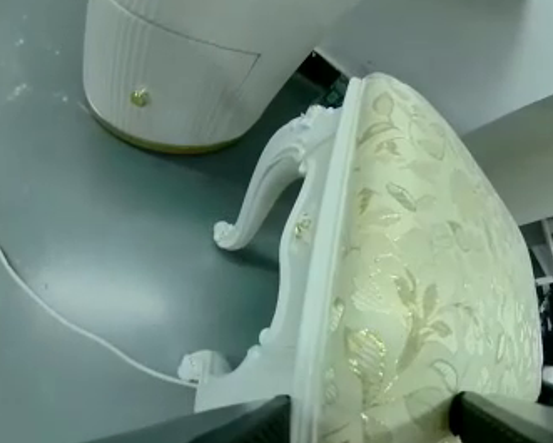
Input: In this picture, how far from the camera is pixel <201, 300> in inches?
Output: 15.8in
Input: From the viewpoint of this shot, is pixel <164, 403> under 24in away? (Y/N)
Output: Y
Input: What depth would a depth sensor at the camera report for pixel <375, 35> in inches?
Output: 22.6in
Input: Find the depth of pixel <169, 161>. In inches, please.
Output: 18.7in
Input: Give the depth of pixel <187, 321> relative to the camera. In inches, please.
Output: 14.9in
